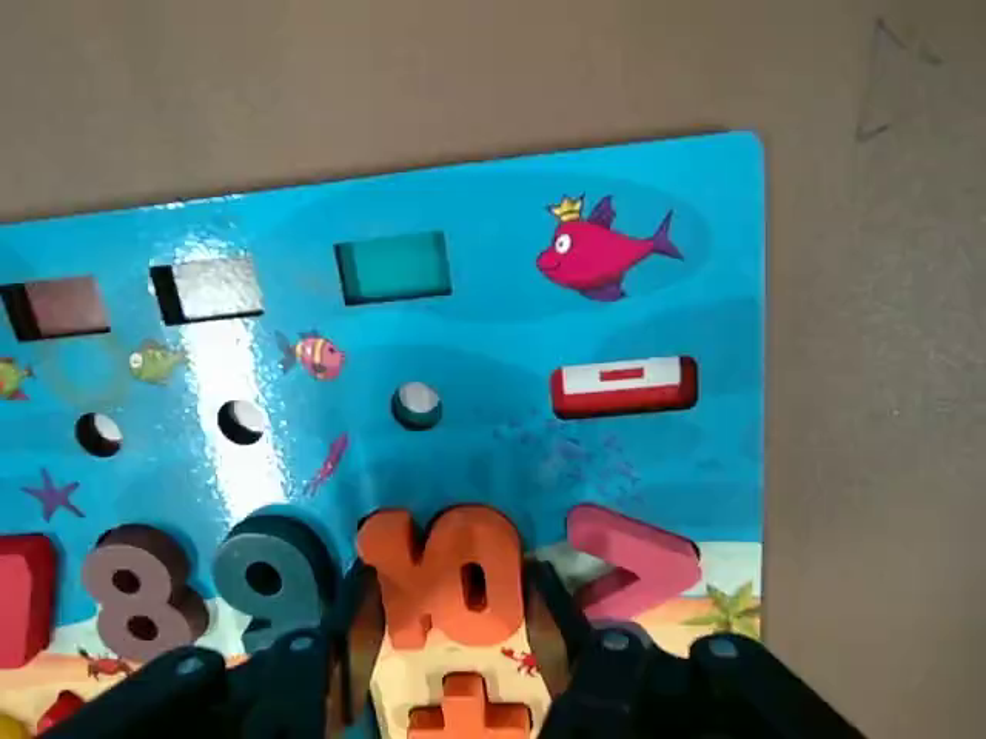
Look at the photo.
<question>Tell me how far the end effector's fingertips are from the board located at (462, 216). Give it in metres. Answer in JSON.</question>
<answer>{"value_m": 0.092}</answer>
